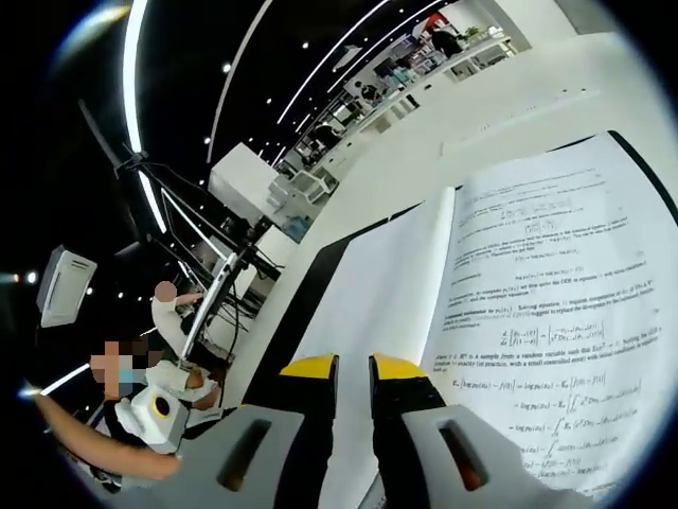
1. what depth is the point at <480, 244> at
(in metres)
Roughly 0.135 m.
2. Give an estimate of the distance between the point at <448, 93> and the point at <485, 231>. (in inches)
roughly 28.1 in
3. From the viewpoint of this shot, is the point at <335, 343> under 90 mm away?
No
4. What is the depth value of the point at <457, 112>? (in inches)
14.5 in, roughly.
